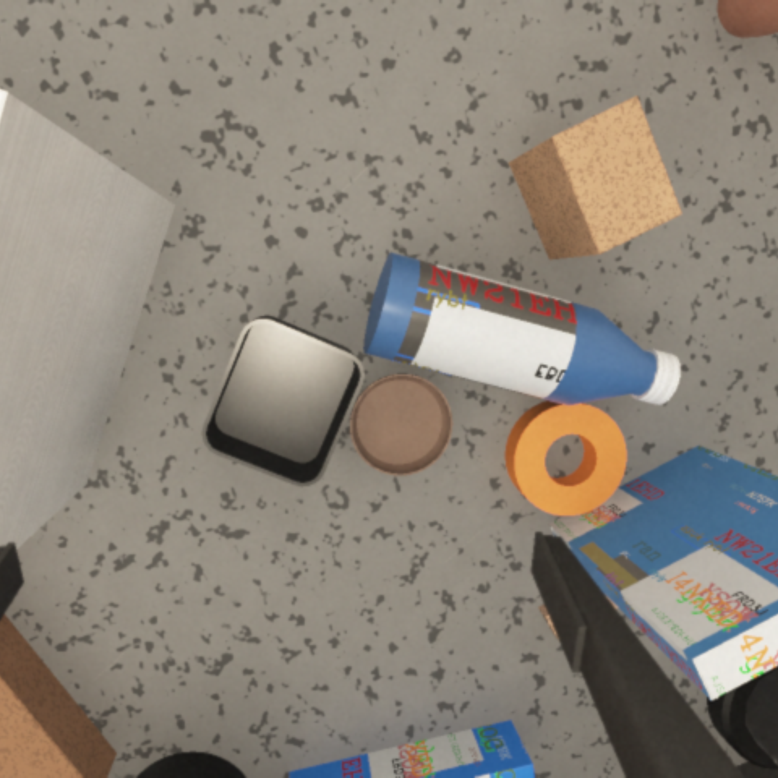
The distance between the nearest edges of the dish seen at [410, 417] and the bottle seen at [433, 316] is 0.01 meters.
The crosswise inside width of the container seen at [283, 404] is 0.06 meters.
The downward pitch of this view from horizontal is 79°.
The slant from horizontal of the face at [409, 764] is 90°.
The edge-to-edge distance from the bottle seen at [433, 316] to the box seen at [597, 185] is 0.02 meters.
